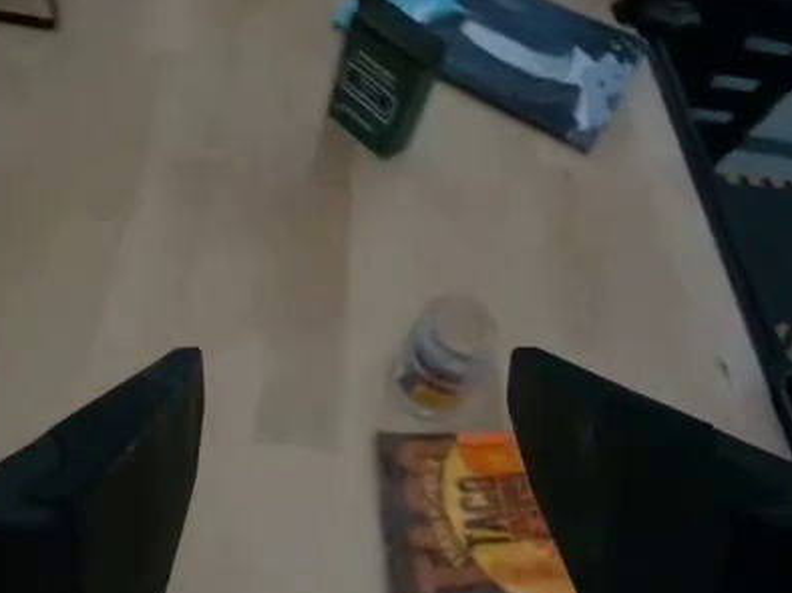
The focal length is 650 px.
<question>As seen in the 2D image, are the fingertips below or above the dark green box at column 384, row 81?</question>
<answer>Below.</answer>
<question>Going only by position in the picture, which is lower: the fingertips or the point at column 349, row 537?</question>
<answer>The point at column 349, row 537.</answer>
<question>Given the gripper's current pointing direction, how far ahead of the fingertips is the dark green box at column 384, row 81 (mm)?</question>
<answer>308</answer>
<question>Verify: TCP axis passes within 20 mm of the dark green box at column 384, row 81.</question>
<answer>No.</answer>
